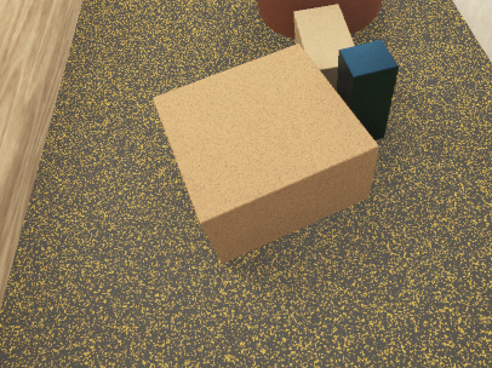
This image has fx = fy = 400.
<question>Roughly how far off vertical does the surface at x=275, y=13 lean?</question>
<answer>roughly 3 deg</answer>
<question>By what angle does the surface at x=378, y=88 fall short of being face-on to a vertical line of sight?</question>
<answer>roughly 90 deg</answer>
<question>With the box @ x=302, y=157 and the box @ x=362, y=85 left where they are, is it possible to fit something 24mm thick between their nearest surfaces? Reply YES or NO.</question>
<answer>NO</answer>
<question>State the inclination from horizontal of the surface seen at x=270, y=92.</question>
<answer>roughly 0 deg</answer>
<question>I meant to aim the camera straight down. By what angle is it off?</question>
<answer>roughly 34 deg</answer>
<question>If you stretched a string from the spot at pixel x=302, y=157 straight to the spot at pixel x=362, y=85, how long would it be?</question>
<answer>roughly 105mm</answer>
